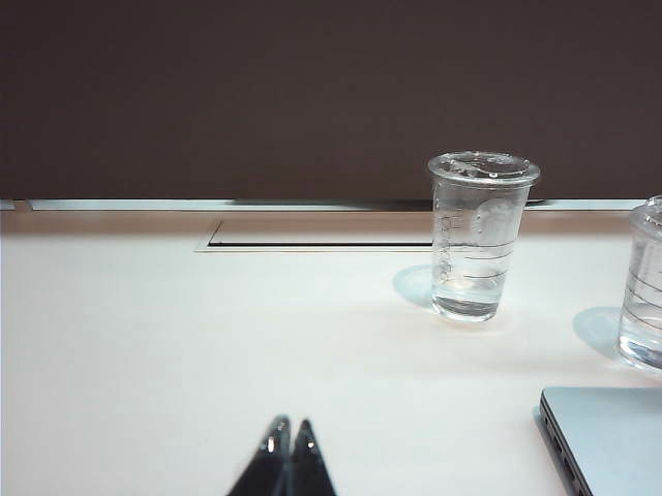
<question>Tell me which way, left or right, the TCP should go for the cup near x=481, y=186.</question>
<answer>right</answer>
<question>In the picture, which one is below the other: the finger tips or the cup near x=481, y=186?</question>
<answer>the finger tips</answer>
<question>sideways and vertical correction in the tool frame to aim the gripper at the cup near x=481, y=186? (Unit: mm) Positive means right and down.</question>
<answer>[127, 67]</answer>
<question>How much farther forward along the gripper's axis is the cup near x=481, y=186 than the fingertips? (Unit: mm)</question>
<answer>312</answer>
